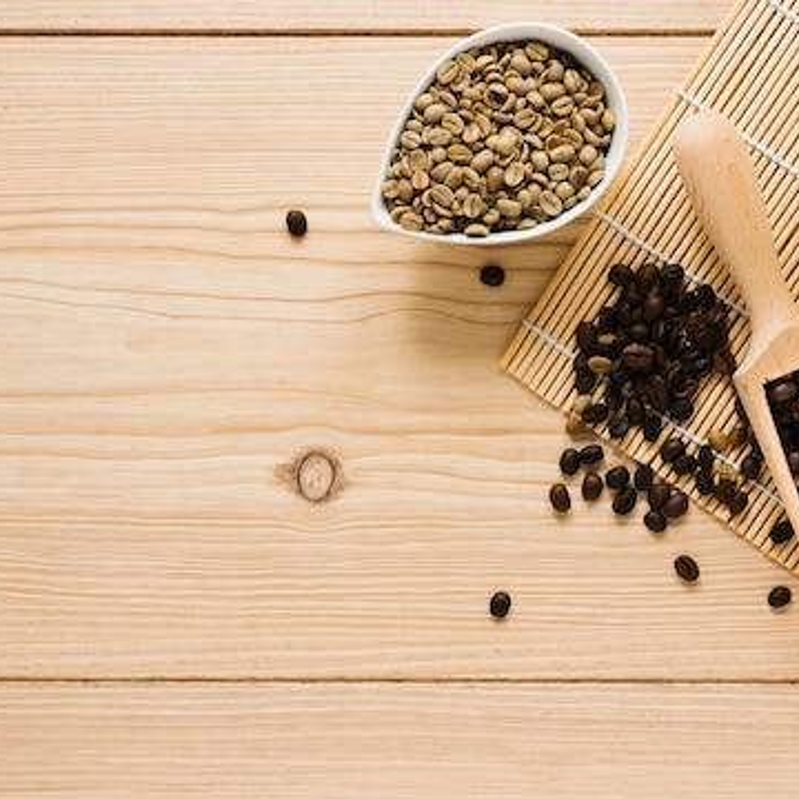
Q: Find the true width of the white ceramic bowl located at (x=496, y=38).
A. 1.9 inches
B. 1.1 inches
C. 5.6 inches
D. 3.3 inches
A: D. 3.3 inches
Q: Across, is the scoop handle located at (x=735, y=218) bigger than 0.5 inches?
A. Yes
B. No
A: A. Yes
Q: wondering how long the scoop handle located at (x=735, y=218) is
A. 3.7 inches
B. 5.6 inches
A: A. 3.7 inches
